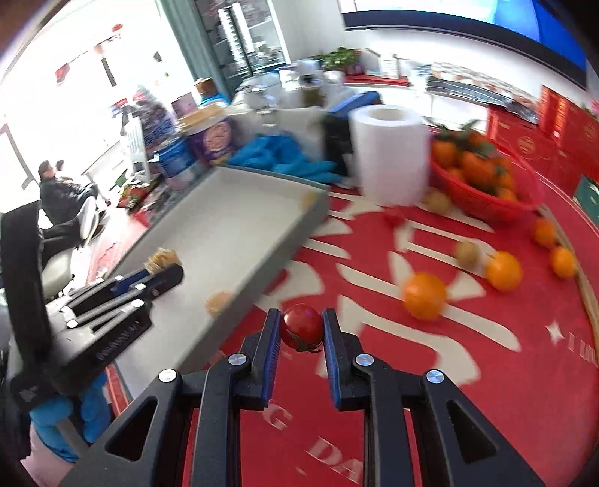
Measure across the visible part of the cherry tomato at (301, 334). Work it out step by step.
Physical size ≈ 2.5 cm
Endpoints: (300, 352), (303, 304)
Apparent size = √((303 - 300)² + (352 - 304)²) = 48 px
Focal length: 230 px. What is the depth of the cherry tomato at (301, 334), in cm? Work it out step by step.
Distance from the camera = focal length × physical size / apparent size = 230 × 2.5 / 48 = 12.0 cm
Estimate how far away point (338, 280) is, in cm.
20.5
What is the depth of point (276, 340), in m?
0.096
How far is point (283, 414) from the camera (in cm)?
14.3
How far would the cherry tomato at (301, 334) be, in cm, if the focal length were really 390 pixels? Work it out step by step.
Distance from the camera = focal length × physical size / apparent size = 390 × 2.5 / 48 = 20.3 cm
